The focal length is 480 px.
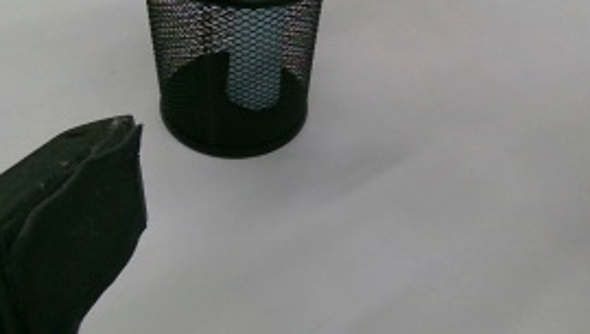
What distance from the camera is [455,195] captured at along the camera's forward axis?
0.252m

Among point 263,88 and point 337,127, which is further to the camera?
point 337,127

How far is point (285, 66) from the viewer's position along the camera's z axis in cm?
22.1

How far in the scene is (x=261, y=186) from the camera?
0.808 feet

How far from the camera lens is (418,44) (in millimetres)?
337

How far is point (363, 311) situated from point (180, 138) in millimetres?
129

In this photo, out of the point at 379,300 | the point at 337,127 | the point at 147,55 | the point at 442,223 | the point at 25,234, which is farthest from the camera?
the point at 147,55

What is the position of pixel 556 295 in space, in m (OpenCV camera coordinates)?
(0.125, 0.062, 0.220)

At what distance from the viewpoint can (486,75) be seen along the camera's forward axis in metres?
0.322

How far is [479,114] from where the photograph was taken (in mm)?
295

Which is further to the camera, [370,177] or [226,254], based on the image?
[370,177]

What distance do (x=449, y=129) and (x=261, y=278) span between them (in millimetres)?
148

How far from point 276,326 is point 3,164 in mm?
153

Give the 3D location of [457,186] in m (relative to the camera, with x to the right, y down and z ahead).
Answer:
(0.090, 0.011, 0.257)

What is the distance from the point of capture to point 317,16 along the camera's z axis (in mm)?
217

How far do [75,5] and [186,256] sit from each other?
20.9 centimetres

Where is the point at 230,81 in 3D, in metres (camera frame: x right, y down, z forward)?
(-0.029, -0.039, 0.217)

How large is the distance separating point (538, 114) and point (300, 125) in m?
0.163

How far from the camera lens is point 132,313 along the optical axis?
0.662 feet

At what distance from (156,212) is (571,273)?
205 millimetres

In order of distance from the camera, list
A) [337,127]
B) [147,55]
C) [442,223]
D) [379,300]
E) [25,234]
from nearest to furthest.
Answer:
[25,234], [379,300], [442,223], [337,127], [147,55]

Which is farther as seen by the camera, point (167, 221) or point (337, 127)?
point (337, 127)

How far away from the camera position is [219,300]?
20.7cm
